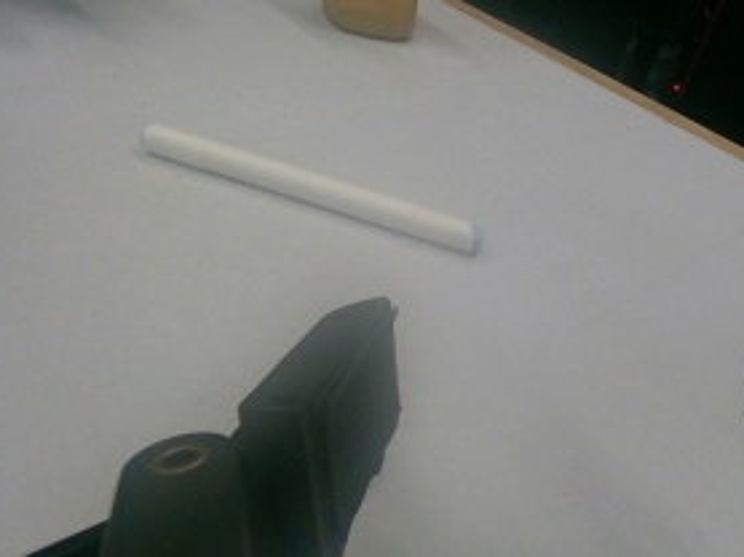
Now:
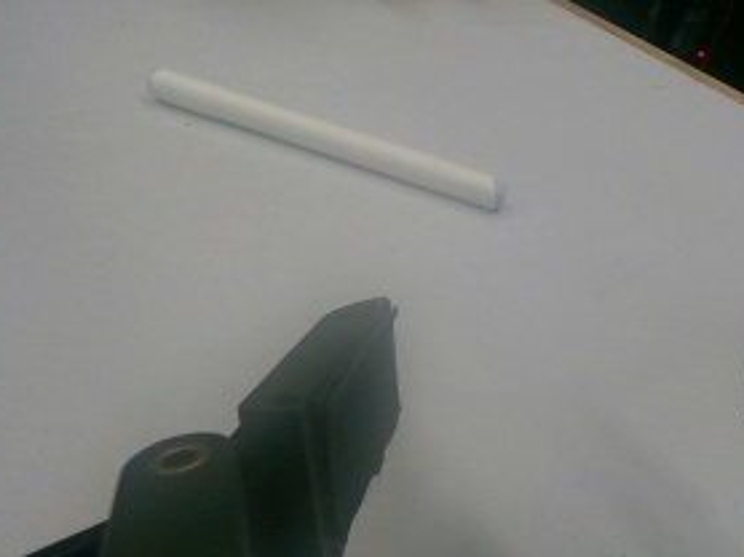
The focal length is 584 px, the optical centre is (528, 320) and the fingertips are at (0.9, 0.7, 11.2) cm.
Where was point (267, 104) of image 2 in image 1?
[255, 156]
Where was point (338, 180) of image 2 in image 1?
[323, 227]
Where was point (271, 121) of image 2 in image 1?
[259, 173]
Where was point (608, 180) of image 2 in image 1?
[583, 222]
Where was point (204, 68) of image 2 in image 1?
[195, 121]
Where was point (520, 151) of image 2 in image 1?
[497, 196]
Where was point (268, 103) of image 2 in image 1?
[257, 155]
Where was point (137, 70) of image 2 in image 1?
[130, 125]
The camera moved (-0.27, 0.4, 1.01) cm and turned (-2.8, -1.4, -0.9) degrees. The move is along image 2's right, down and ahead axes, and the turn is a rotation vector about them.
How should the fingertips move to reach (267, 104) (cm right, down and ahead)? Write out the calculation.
Match in image 1: (255, 156)
Lens distortion: small
Corrected for the turn = (255, 156) rotated by (2.8, 1.4, 0.9) degrees = (271, 123)
Disparity in y = 123 − 104 = 19 px
Pixels from centre = 123 − 320 = -197 px
Depth = (focal length × move down − pixels from centre × move ahead) ÷ disparity = (584 × 0.4 − (-197) × 1.01) ÷ 19 = (233.6 − (-198.97)) ÷ 19 = 432.57 ÷ 19 = 22.8 cm
Right of the camera = (x − centre x) × depth ÷ focal length = (267 − 528) × 22.8 ÷ 584 = -10.2 cm
Down from the camera = (y − centre y) × depth ÷ focal length = (104 − 320) × 22.8 ÷ 584 = -8.4 cm
From the fingertips = (right, down, depth) − fingertips = (-10.2, -8.4, 22.8) − (0.9, 0.7, 11.2) = (-11.1, -9.1, 11.6) cm
If I closed now, would that point be between the fingertips? no
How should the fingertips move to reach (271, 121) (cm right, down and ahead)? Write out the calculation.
Match in image 1: (259, 173)
Lens distortion: small
Corrected for the turn = (259, 173) rotated by (2.8, 1.4, 0.9) degrees = (275, 140)
Disparity in y = 140 − 121 = 19 px
Pixels from centre = 140 − 320 = -180 px
Depth = (focal length × move down − pixels from centre × move ahead) ÷ disparity = (584 × 0.4 − (-180) × 1.01) ÷ 19 = (233.6 − (-181.8)) ÷ 19 = 415.4 ÷ 19 = 21.9 cm
Right of the camera = (x − centre x) × depth ÷ focal length = (271 − 528) × 21.9 ÷ 584 = -9.6 cm
Down from the camera = (y − centre y) × depth ÷ focal length = (121 − 320) × 21.9 ÷ 584 = -7.5 cm
From the fingertips = (right, down, depth) − fingertips = (-9.6, -7.5, 21.9) − (0.9, 0.7, 11.2) = (-10.5, -8.2, 10.7) cm
If I closed now, would that point be between the fingertips? no
